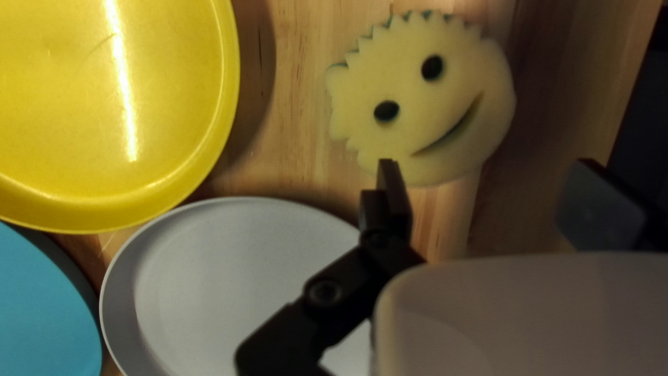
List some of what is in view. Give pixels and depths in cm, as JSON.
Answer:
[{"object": "sponge", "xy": [452, 105], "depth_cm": 19.8}]

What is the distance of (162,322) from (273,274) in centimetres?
11.0

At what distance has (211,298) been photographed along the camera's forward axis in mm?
302

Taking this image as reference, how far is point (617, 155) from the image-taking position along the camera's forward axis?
0.245m

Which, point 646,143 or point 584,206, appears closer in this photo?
point 584,206

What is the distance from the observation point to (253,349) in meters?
0.087

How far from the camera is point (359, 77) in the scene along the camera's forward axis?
19.5cm

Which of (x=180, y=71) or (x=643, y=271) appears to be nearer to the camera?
(x=643, y=271)

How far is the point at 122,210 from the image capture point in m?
0.264

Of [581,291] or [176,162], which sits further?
[176,162]

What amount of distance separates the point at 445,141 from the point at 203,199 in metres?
0.173

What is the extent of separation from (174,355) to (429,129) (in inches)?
11.53

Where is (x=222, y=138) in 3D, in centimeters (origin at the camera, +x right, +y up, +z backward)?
(-6.8, 3.0, -23.1)

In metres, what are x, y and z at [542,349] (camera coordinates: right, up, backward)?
(0.035, -0.027, -0.061)

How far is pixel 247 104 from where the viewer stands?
0.242m

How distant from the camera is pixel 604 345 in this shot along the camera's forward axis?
0.201 feet

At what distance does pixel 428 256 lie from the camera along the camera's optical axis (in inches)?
11.14

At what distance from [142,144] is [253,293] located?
14.0 centimetres
